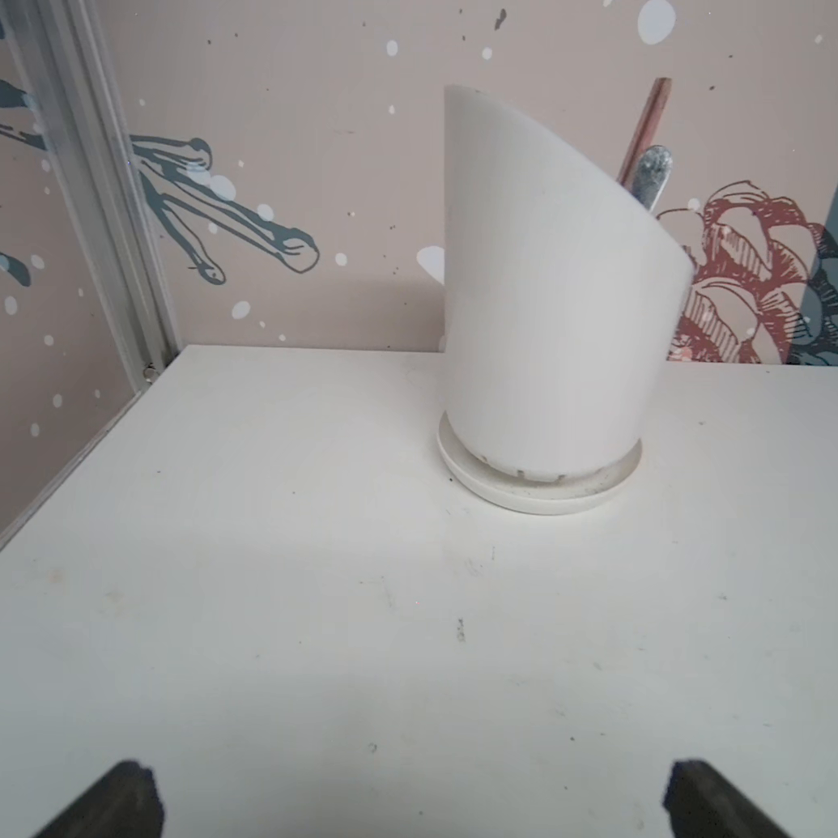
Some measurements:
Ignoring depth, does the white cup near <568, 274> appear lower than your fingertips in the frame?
No.
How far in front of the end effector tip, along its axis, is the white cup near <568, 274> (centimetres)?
15.4 cm.
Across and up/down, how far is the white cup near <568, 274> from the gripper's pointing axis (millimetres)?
Right 58 mm / up 58 mm.
